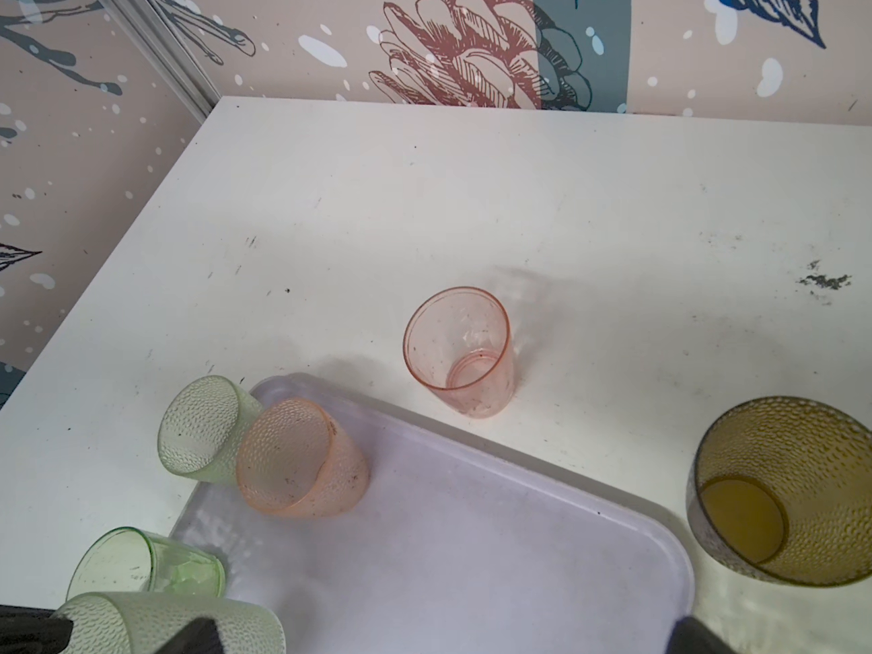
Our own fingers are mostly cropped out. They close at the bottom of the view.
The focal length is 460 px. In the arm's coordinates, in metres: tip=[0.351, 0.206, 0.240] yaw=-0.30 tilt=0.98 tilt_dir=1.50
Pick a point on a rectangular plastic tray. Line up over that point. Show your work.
Rectangular plastic tray: pixel (479, 607)
Spot straight below the gripper: (553, 634)
Error right in the picture ~ -0.046 m
Error up in the picture ~ 0.015 m
Picture right, in the arm's axes = (cos(yaw), sin(yaw)) = (cos(-0.30), sin(-0.30)) = (0.955, -0.296)
Picture up, in the arm's axes = (-sin(yaw), cos(yaw)) = (0.296, 0.955)
Move = error right * picture right + error up * picture up = -0.046 * (0.955, -0.296) + 0.015 * (0.296, 0.955) = (-0.039, 0.028) m
Goal = tip + move = (0.351, 0.206) + (-0.039, 0.028) = (0.312, 0.234) m
Distance to move = sqrt((-0.039)**2 + 0.028**2) = 0.048 m
Already lined up (within 0.02 m)? 0.048 >= 0.02, so no
